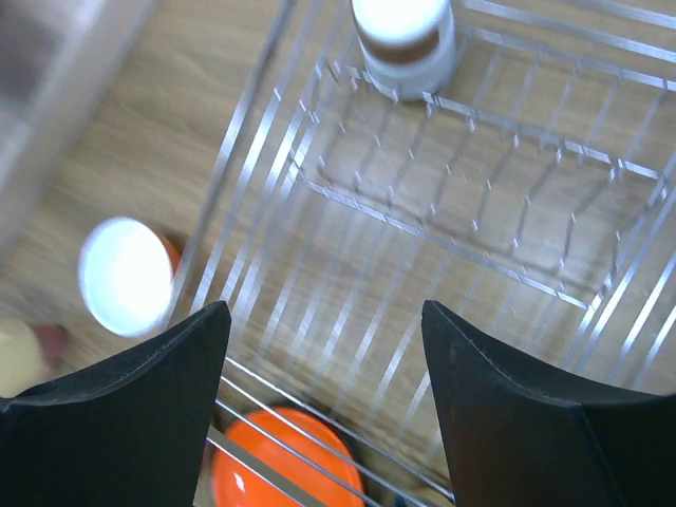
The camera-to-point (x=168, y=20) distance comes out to 0.469 m.
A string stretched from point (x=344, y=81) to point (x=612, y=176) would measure 0.250 m.
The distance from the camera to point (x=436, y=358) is 0.129 m.
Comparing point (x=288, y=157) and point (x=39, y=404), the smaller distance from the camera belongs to point (x=39, y=404).
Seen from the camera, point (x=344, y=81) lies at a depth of 0.403 m.
